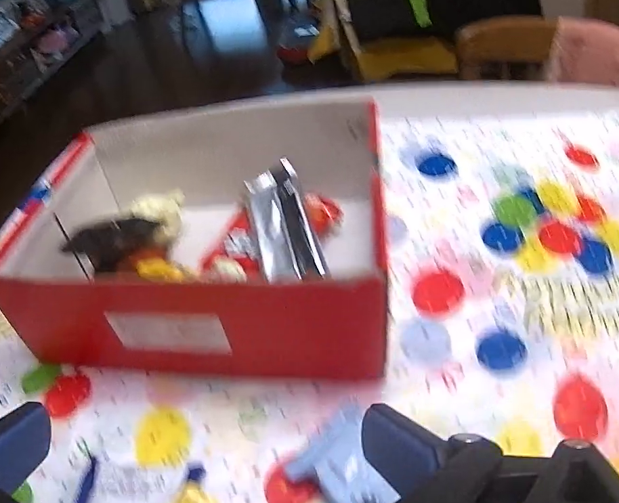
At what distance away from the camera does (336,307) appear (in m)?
0.282

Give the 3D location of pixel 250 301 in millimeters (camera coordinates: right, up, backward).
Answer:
(-33, -28, -284)

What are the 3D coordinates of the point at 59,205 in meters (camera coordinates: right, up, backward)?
(-0.219, 0.044, -0.409)

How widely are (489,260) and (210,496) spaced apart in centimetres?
29.0

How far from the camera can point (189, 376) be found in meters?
0.357

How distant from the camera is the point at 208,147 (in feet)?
1.534

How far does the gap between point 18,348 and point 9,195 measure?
209.3 cm

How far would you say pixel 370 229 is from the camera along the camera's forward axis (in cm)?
45.8

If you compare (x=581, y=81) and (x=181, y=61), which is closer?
(x=581, y=81)

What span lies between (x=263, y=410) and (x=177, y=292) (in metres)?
0.107

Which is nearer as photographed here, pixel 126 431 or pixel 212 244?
pixel 126 431

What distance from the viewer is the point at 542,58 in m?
0.827

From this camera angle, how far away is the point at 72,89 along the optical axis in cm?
308.5

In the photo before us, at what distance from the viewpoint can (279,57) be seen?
2.712 meters

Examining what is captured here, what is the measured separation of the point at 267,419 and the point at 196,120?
10.90 inches

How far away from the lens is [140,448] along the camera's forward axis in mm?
314

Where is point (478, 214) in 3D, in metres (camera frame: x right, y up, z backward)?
(0.162, 0.037, -0.461)

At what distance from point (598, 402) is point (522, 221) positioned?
0.195 meters

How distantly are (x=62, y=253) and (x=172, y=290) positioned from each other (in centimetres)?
15.5

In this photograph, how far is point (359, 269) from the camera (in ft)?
1.389

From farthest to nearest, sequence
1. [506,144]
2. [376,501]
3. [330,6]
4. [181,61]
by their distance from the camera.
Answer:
[181,61], [330,6], [506,144], [376,501]

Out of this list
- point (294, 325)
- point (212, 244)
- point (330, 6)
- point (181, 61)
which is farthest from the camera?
point (181, 61)
